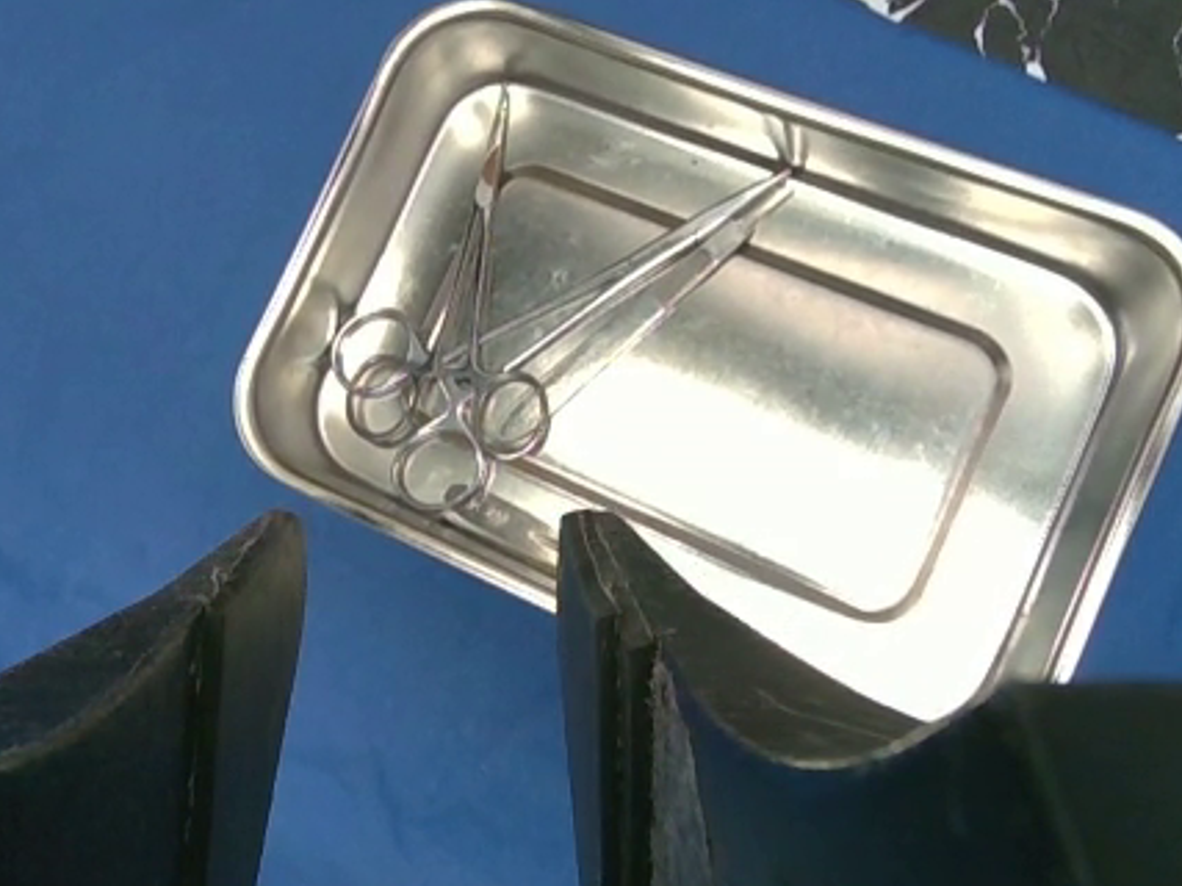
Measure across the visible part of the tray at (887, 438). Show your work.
Actual size ≈ 23.8 cm
Opposite edges: (308, 229), (1136, 509)
Size in the image = √((1136 - 308)² + (509 - 229)²) = 874 px
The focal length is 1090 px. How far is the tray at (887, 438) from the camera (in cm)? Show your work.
Depth = focal length · actual size / size in the image = 1090 · 23.8 / 874 = 29.7 cm
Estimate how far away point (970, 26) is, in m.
0.34
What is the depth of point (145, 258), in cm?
38.5
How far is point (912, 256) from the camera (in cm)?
33.1
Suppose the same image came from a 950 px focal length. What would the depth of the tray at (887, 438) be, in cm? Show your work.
Depth = focal length · actual size / size in the image = 950 · 23.8 / 874 = 25.9 cm
